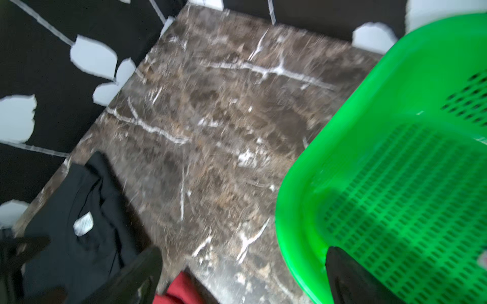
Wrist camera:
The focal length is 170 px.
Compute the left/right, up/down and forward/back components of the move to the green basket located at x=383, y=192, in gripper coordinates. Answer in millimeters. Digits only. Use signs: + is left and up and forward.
(-170, -41, +104)

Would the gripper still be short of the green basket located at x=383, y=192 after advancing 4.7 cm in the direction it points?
yes

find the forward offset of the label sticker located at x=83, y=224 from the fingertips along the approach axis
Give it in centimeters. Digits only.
17.4

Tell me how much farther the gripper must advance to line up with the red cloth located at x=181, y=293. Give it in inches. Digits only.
2.6

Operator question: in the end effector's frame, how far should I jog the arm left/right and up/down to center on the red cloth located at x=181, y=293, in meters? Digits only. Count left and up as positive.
(+0.081, -0.171)

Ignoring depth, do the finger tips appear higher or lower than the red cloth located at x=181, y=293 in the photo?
higher

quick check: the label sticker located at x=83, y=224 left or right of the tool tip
left

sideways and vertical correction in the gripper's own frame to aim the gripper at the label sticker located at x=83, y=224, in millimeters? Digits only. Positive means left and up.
(+307, -171)

